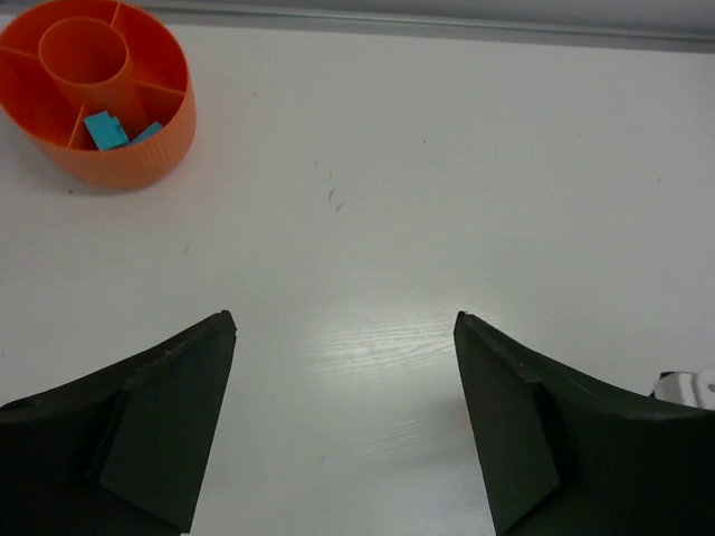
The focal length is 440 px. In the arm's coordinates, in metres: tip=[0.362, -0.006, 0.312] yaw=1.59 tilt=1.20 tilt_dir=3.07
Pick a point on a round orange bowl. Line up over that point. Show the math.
Round orange bowl: at (98, 89)
Spot straight below the gripper: (288, 381)
Gap right in the image ≈ -0.165 m
Gap up in the image ≈ 0.212 m
Image right, in the arm's axes = (cos(yaw), sin(yaw)) = (cos(1.59), sin(1.59)) = (-0.019, 1.000)
Image up, in the arm's axes = (-sin(yaw), cos(yaw)) = (-1.000, -0.019)
Move = gap right × image right + gap up × image up = -0.165 × (-0.019, 1.000) + 0.212 × (-1.000, -0.019) = (-0.209, -0.169) m
Target = tip + move = (0.362, -0.006) + (-0.209, -0.169) = (0.153, -0.175) m
Length of the move = √((-0.209)² + (-0.169)²) = 0.269 m
Already lined up (within 0.02 m)? 0.269 ≥ 0.02, so no
